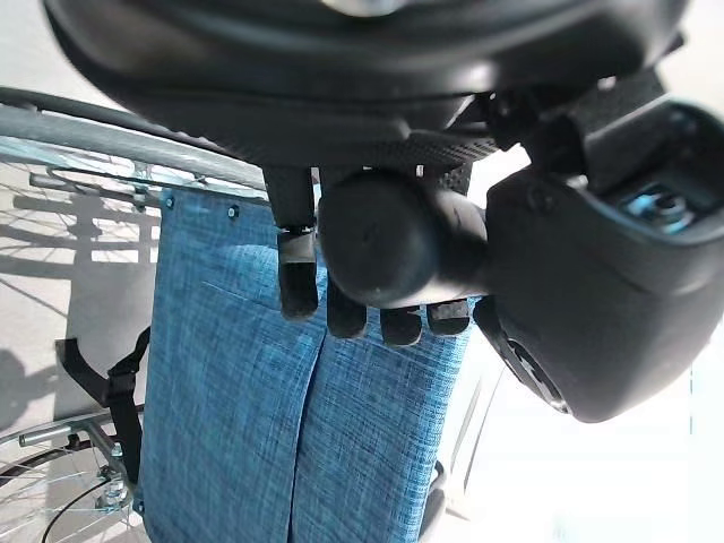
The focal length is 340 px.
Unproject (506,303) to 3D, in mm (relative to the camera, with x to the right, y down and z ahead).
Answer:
(31, 5, 83)

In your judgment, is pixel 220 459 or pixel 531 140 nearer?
pixel 531 140

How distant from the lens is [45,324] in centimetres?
63.4

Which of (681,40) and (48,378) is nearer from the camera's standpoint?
(681,40)

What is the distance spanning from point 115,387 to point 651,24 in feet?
2.87

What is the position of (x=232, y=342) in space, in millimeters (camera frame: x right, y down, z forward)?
(-156, 61, 366)

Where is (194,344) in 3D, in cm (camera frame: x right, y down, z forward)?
(-21.6, 7.0, 40.2)

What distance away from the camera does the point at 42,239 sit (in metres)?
0.62

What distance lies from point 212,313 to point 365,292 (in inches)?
13.71

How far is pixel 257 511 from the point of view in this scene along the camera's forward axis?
13.99 inches

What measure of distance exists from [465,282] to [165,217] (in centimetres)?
45.2

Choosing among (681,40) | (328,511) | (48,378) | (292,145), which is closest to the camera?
(681,40)

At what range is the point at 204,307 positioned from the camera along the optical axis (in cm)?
38.8

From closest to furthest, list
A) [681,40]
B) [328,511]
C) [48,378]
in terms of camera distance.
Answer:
[681,40]
[328,511]
[48,378]

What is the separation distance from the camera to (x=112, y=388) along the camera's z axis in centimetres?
67.5

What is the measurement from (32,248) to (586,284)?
0.85m

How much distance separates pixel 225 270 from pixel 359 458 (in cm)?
23.4

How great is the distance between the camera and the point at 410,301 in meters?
0.09

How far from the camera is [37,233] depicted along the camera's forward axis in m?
0.61

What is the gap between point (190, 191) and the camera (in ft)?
1.29

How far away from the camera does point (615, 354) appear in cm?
6.5

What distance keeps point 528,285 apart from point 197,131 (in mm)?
71
